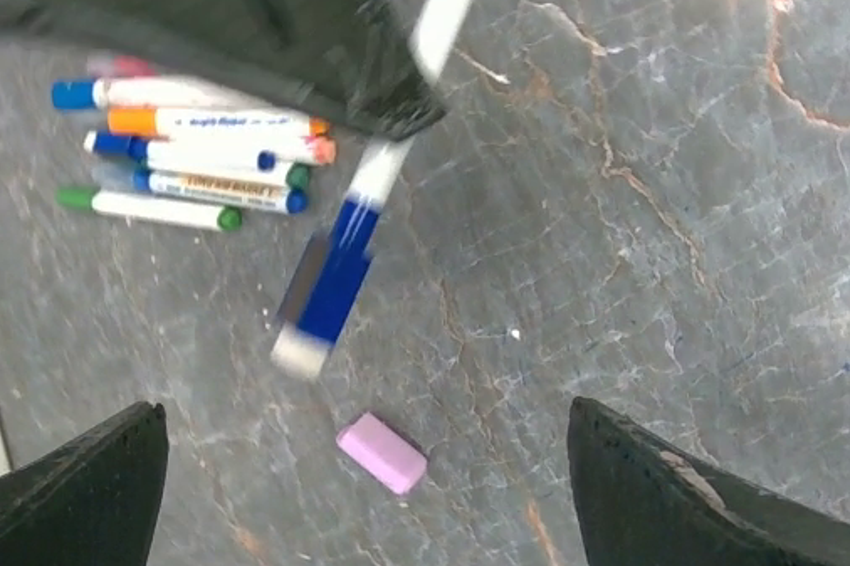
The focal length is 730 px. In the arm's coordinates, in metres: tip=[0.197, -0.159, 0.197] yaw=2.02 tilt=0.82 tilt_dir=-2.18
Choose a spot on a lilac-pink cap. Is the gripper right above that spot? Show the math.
Lilac-pink cap: at (370, 442)
Going straight down, the gripper lands at: (572, 295)
Gap right in the image ≈ -0.087 m
Gap up in the image ≈ -0.072 m
Image right, in the arm's axes = (cos(yaw), sin(yaw)) = (cos(2.02), sin(2.02)) = (-0.434, 0.901)
Image up, in the arm's axes = (-sin(yaw), cos(yaw)) = (-0.901, -0.434)
Move = gap right × image right + gap up × image up = -0.087 × (-0.434, 0.901) + (-0.072) × (-0.901, -0.434) = (0.103, -0.047) m
New position = tip + move = (0.197, -0.159) + (0.103, -0.047) = (0.300, -0.206) m
Distance to move = √(0.103² + (-0.047)²) = 0.113 m
Lined up (within 0.02 m)? 0.113 ≥ 0.02, so no
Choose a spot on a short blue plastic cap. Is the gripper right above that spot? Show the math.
Short blue plastic cap: at (73, 93)
Going straight down, the gripper lands at: (572, 295)
Gap right in the image ≈ -0.266 m
Gap up in the image ≈ 0.099 m
Image right, in the arm's axes = (cos(yaw), sin(yaw)) = (cos(2.02), sin(2.02)) = (-0.434, 0.901)
Image up, in the arm's axes = (-sin(yaw), cos(yaw)) = (-0.901, -0.434)
Move = gap right × image right + gap up × image up = -0.266 × (-0.434, 0.901) + 0.099 × (-0.901, -0.434) = (0.026, -0.283) m
New position = tip + move = (0.197, -0.159) + (0.026, -0.283) = (0.223, -0.442) m
Distance to move = √(0.026² + (-0.283)²) = 0.284 m
Lined up (within 0.02 m)? 0.284 ≥ 0.02, so no
